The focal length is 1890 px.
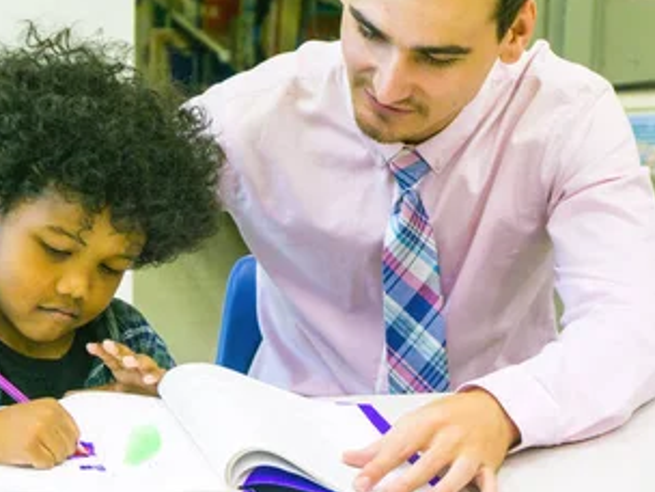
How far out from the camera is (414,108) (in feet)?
5.78

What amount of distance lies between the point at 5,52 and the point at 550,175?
1.85 ft

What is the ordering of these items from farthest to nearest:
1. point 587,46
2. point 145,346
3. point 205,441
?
point 587,46 > point 145,346 > point 205,441

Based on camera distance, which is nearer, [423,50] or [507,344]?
[423,50]

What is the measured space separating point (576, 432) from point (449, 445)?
0.54 ft

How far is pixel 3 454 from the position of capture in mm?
1449

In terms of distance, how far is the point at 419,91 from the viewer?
5.72ft

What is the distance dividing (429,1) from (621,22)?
1.84 meters

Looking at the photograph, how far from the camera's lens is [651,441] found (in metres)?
1.66

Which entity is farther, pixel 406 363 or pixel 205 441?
pixel 406 363

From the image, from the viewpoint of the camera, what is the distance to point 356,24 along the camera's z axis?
175 centimetres

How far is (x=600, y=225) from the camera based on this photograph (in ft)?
5.98

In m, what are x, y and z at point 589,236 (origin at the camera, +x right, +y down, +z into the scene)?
(0.25, -0.01, 1.82)

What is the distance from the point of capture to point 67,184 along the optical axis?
65.0 inches

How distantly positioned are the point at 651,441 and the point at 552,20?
6.22ft

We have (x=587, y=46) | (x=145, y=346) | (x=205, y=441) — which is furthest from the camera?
(x=587, y=46)

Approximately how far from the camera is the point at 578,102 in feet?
6.35

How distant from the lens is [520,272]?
79.5 inches

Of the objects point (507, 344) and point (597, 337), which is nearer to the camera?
point (597, 337)

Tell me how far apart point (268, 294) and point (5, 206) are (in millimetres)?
458

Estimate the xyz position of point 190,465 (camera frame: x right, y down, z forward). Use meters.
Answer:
(-0.11, 0.17, 1.49)

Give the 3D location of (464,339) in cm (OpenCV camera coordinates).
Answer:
(14, 10, 200)

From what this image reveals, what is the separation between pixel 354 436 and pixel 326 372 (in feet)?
1.62
